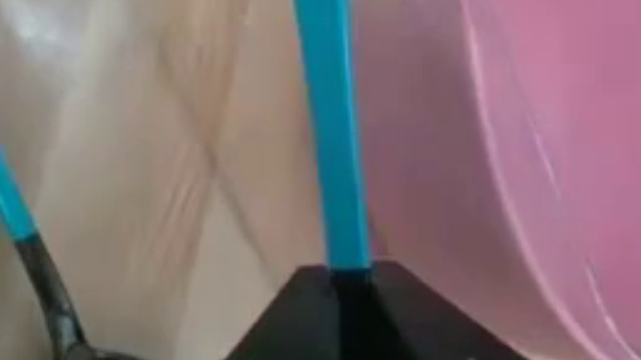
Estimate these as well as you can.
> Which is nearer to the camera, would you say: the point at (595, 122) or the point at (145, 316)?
the point at (145, 316)
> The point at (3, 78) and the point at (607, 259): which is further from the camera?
the point at (607, 259)
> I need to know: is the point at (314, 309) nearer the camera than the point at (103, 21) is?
yes
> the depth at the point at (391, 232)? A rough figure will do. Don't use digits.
twenty centimetres
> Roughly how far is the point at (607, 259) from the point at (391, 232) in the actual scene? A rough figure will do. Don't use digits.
nine centimetres
